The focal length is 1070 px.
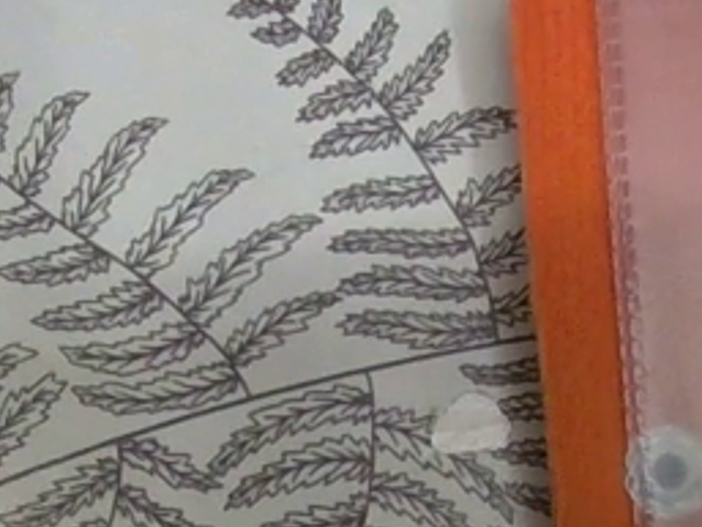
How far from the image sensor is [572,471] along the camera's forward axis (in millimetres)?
98

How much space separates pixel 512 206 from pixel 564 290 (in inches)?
0.46

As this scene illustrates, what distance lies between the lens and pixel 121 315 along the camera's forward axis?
0.332 feet

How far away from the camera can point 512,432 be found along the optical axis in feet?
0.336

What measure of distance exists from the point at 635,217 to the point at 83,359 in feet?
0.176

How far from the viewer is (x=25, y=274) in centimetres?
10.1

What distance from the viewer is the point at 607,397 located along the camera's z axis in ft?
0.323

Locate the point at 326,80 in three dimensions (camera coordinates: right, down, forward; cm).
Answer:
(-0.3, -1.8, 10.8)

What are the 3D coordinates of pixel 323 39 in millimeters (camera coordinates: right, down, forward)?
(-3, -22, 109)

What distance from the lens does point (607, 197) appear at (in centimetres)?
10.1

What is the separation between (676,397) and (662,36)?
0.034 m

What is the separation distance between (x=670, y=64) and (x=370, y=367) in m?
0.040

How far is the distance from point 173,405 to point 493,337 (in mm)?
32

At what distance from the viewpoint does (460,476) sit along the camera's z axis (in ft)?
0.331

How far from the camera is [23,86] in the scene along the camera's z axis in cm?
10.5

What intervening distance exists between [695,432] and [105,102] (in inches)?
2.54

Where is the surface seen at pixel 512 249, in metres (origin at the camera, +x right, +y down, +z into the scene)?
(0.016, -0.001, 0.106)

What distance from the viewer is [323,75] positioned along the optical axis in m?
0.108
